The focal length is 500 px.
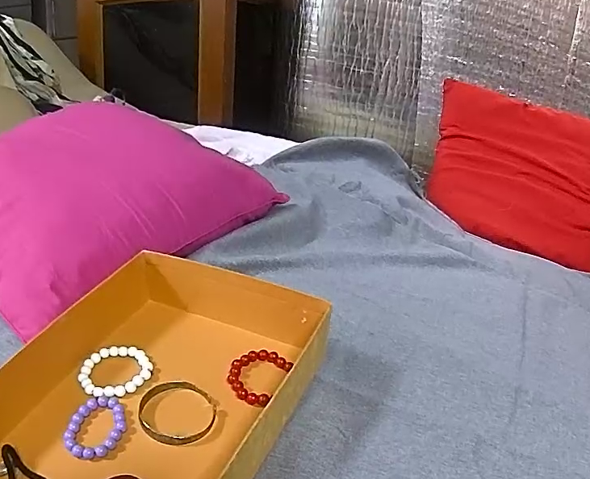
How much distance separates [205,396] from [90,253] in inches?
7.58

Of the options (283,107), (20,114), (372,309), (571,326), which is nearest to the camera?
(372,309)

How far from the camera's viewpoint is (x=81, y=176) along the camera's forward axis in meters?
0.542

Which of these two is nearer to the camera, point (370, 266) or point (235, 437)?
point (235, 437)

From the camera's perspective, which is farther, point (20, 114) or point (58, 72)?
point (58, 72)

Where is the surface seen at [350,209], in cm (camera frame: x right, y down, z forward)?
(8.6, -4.9, 77.1)

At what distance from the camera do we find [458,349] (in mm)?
511

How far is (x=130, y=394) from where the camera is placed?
0.382 m

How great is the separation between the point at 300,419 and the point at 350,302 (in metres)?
0.204

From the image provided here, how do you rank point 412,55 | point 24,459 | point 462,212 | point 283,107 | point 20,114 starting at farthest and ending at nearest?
point 283,107 → point 412,55 → point 462,212 → point 20,114 → point 24,459

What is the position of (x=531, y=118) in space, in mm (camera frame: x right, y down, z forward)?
(530, -302, 1015)

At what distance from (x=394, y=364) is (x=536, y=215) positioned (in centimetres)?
63.4

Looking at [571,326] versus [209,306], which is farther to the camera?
[571,326]

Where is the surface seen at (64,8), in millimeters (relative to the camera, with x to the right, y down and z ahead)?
(-2006, -2401, 4102)

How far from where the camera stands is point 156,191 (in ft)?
1.843

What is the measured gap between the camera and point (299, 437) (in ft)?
1.217

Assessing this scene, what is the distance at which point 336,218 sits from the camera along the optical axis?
2.489ft

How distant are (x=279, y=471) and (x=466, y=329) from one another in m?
0.312

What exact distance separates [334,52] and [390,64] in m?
0.137

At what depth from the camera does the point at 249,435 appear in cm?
30.0

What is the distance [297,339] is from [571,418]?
297 millimetres

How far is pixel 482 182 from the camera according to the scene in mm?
983

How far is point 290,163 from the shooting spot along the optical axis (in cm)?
83.1
